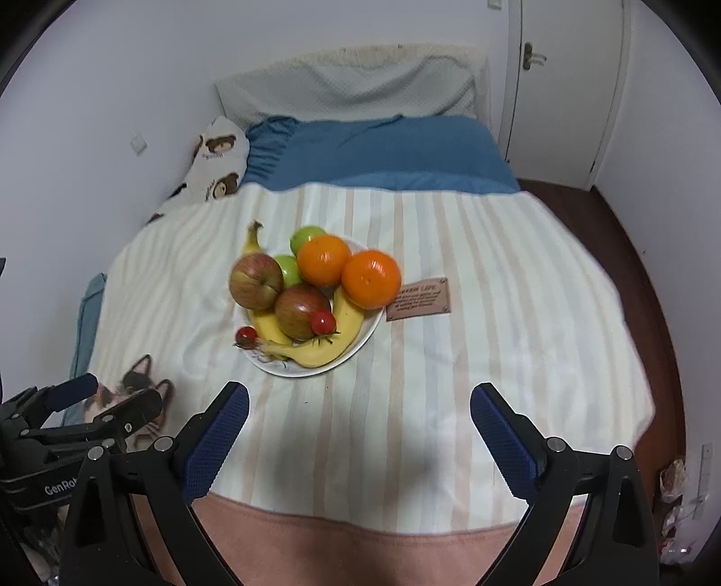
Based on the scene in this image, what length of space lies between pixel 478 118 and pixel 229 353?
166.4 centimetres

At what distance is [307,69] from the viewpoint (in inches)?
42.20

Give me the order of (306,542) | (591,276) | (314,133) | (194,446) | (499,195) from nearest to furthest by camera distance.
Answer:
(194,446)
(306,542)
(591,276)
(499,195)
(314,133)

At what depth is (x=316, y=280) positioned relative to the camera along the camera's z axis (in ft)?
0.99

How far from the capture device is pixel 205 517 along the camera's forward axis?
0.21m

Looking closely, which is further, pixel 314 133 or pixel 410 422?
pixel 314 133

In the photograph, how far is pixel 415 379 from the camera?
261 mm

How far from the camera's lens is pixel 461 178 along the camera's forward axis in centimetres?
43.6

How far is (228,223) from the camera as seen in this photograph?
419 mm

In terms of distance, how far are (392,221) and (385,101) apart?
4.233 ft

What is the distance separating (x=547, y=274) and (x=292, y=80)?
1.59 meters

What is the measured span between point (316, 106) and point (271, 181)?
2.119ft

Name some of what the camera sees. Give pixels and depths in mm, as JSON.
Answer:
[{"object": "striped blanket", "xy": [495, 360], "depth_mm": 246}, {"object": "white plate", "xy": [364, 334], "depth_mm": 299}]

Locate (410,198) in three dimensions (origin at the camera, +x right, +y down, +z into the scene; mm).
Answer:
(84, -171, 417)

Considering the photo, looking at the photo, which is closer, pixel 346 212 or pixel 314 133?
pixel 346 212

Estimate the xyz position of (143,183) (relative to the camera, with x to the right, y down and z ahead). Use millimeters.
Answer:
(-923, -526, 846)

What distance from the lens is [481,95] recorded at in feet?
3.52

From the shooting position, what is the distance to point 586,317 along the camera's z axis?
8.96 inches
